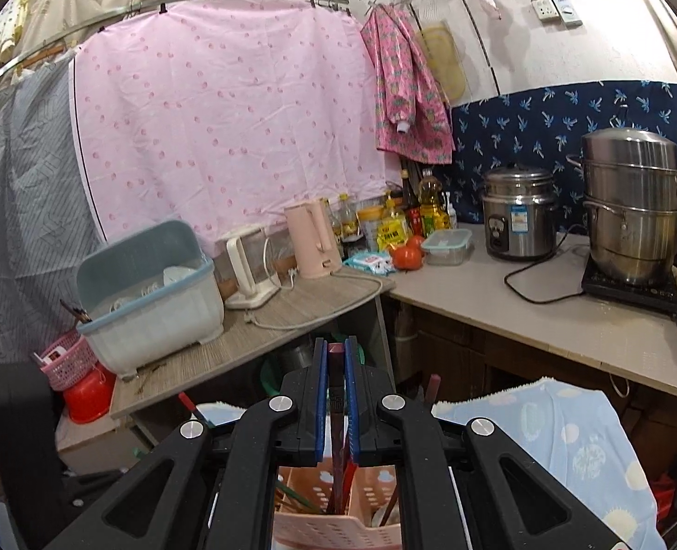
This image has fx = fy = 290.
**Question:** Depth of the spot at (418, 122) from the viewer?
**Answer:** Looks like 102.6 centimeters.

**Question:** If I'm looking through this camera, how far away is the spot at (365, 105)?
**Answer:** I'd say 107.0 centimeters.

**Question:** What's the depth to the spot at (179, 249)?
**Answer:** Somewhere near 73.3 centimeters.

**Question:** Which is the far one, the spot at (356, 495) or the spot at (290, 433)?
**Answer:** The spot at (356, 495) is farther.

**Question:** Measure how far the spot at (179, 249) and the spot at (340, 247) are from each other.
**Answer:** Close to 55.7 centimeters.

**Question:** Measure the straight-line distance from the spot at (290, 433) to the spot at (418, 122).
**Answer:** Around 121.5 centimeters.

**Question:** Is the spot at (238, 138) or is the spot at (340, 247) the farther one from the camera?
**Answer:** I'd go with the spot at (340, 247).

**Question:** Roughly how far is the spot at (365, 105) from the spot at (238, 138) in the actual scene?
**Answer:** I'd say 57.2 centimeters.

